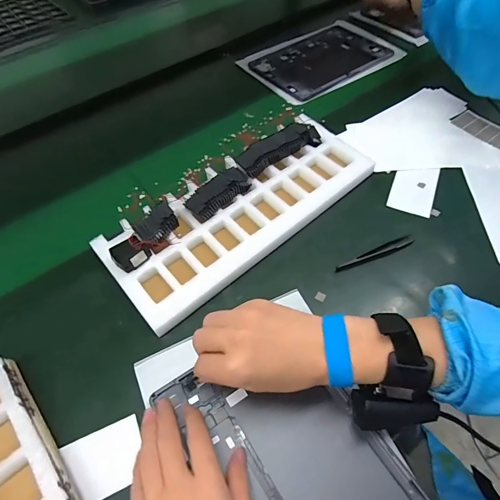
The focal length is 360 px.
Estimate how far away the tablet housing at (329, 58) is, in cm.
73.6
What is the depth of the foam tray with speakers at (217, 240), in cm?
47.9
